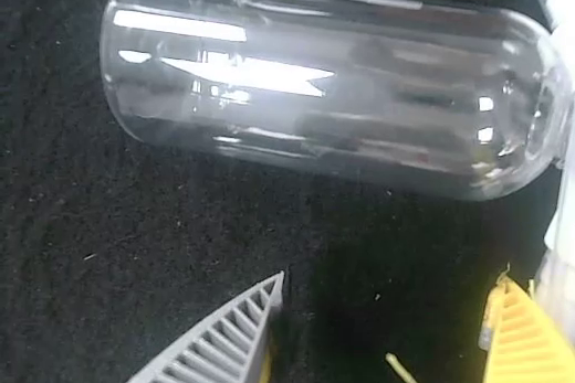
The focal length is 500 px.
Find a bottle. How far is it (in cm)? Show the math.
Pixel: (426, 97)
Opposite edges: (100, 51), (566, 116)
Span in the image = sqrt((566 - 100)**2 + (116 - 51)**2) = 471 px
True span ~ 10.2 cm
Distance = focal length * true span / span in the image = 500 * 10.2 / 471 = 10.8 cm
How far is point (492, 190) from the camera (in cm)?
11.3
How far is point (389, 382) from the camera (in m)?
0.133
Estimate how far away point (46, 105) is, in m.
0.156
